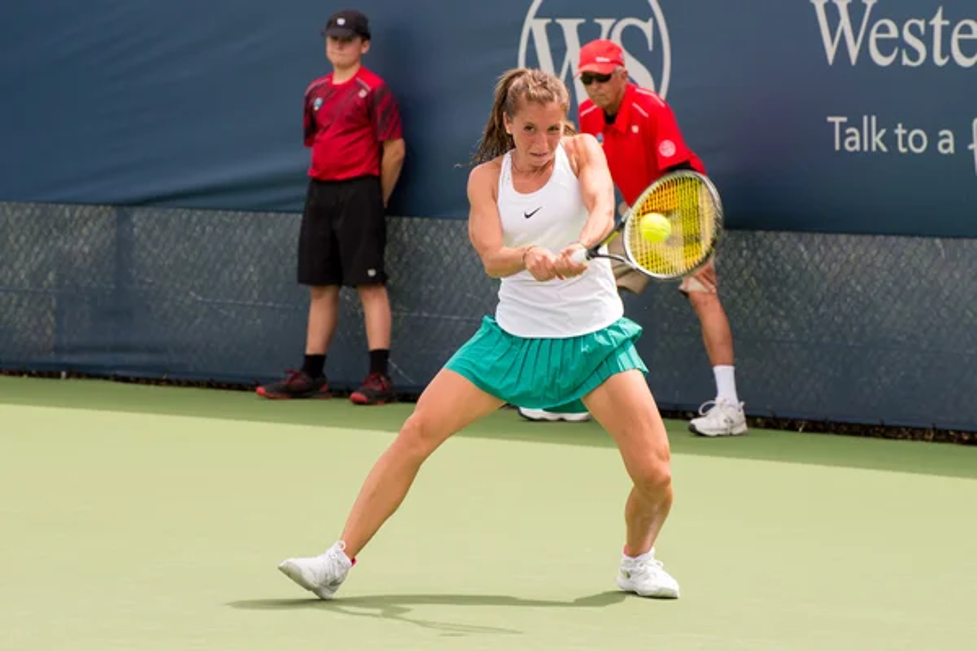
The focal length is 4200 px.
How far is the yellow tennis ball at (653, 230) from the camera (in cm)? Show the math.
Opposite edges: (639, 227), (672, 227)
Real size: about 8.6 cm
Size in the image = 672 - 639 = 33 px
Distance from the camera = focal length * real size / size in the image = 4200 * 8.6 / 33 = 1094.5 cm
